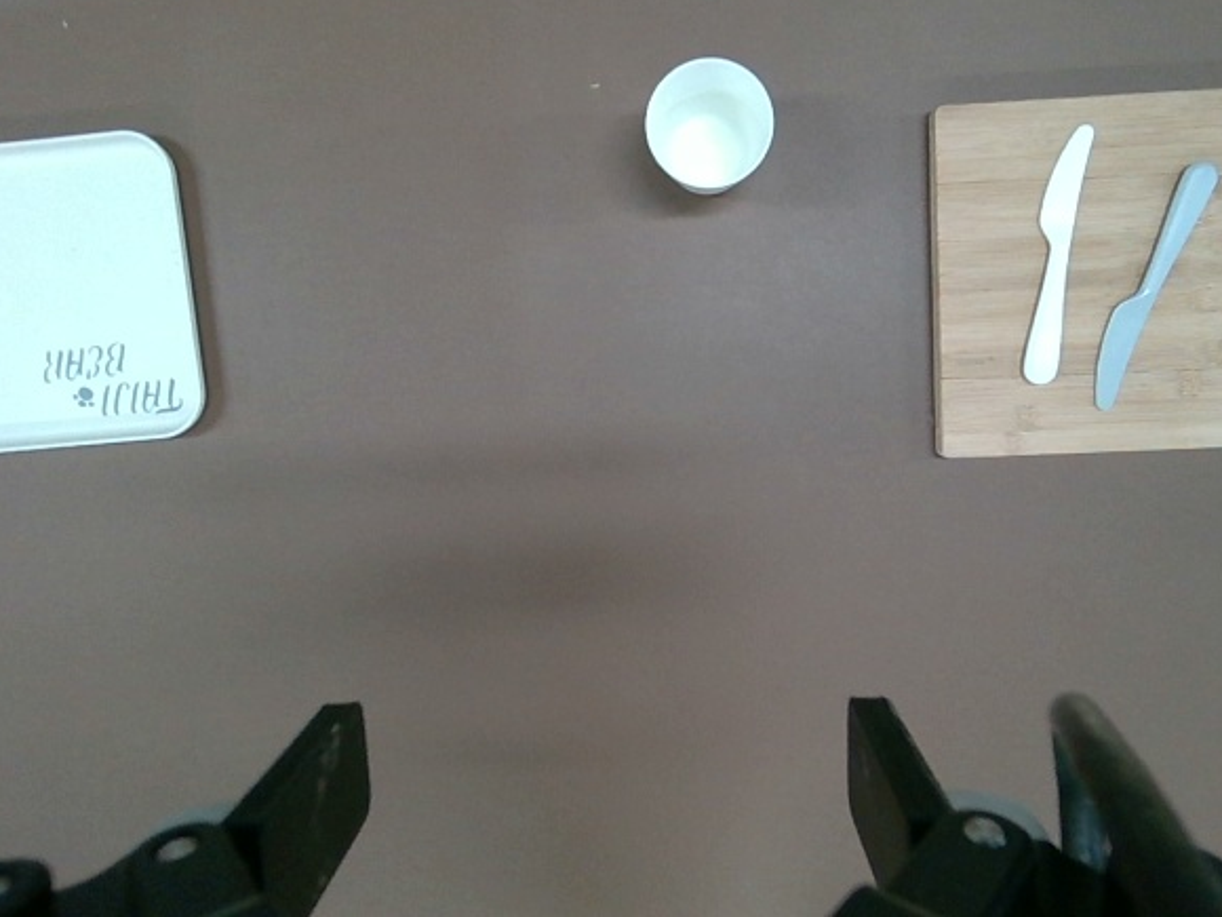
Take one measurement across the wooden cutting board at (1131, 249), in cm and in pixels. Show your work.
Physical size ≈ 23.6 cm
Edge pixels: (1126, 95), (1139, 447)
Size in the image = √((1139 − 1126)² + (447 − 95)²) = 352 px
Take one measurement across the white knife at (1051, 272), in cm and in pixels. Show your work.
Physical size ≈ 16.7 cm
Edge pixels: (1035, 382), (1072, 134)
Size in the image = √((1072 − 1035)² + (382 − 134)²) = 251 px
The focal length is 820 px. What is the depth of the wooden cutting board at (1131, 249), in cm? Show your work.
Depth = focal length × physical size / size in the image = 820 × 23.6 / 352 = 55.0 cm
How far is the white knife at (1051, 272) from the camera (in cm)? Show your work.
Depth = focal length × physical size / size in the image = 820 × 16.7 / 251 = 54.6 cm
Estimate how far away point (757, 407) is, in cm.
57.8
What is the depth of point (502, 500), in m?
0.591
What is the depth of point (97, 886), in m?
0.104
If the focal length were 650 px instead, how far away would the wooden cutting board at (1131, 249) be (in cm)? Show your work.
Depth = focal length × physical size / size in the image = 650 × 23.6 / 352 = 43.6 cm
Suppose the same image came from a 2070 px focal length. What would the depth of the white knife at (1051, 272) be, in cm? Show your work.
Depth = focal length × physical size / size in the image = 2070 × 16.7 / 251 = 137.7 cm
